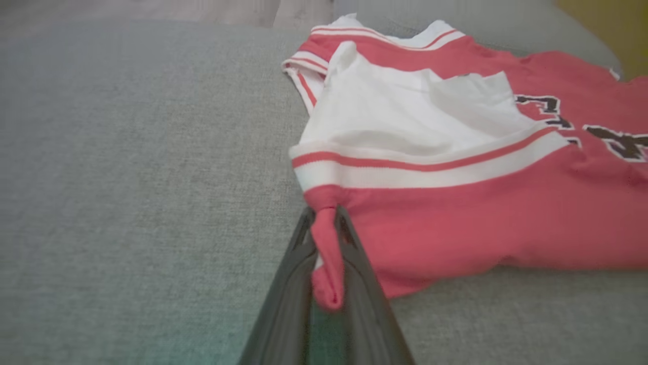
(1) farther from camera: the spot at pixel <584, 220> or the spot at pixel <504, 121>?
Solution: the spot at pixel <504, 121>
(2) Under 20 centimetres from the camera, the spot at pixel <560, 333>? Return a boolean.
Solution: true
(3) Compared to the spot at pixel <366, 223>, how much farther from the lens is the spot at pixel <277, 32>? A rough figure will do. Write numbers in words.
Solution: fourteen centimetres
(4) At what distance from the camera does the spot at pixel <243, 62> appear? A rough figure will do. Write numbers in words.
Solution: nineteen centimetres
(5) Quick one: depth of the spot at pixel <173, 53>? A rough figure will do. Write numbers in words.
Solution: nineteen centimetres
(6) What is the Euclidean distance between the spot at pixel <243, 62> and the spot at pixel <504, 121>? A rough figure will do. Write numbers in words.
Solution: eighteen centimetres
